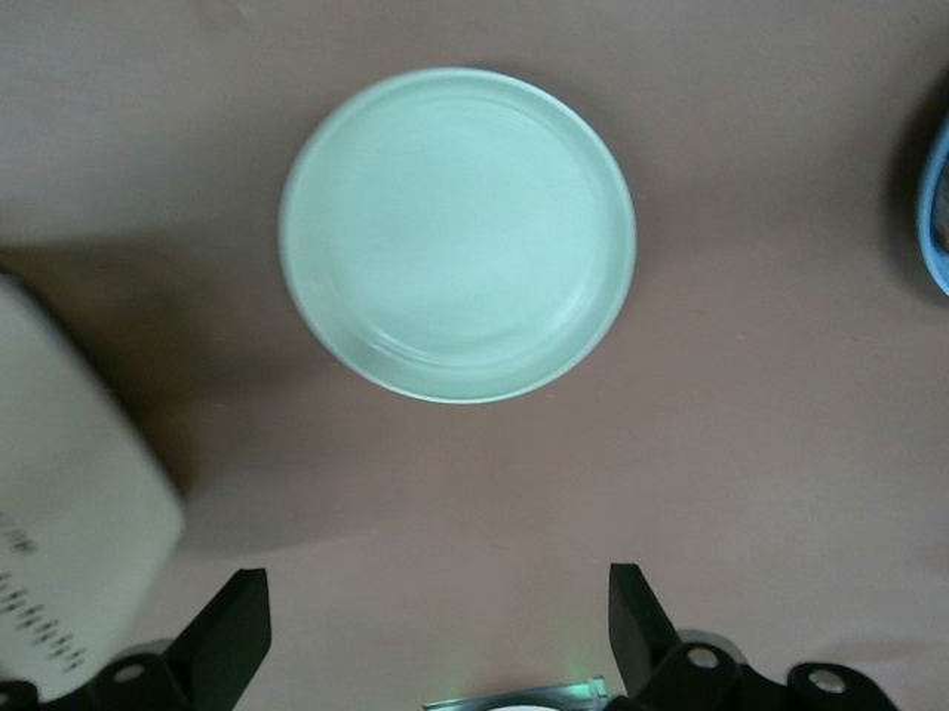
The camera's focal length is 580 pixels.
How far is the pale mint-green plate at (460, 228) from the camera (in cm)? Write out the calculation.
True span ≈ 19.9 cm
Opposite edges: (280, 235), (633, 235)
Span in the image = 633 − 280 = 353 px
Depth = focal length × true span ÷ span in the image = 580 × 19.9 ÷ 353 = 32.7 cm
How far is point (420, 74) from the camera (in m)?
0.285
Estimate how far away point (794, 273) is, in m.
0.365
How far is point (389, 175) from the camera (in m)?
0.321
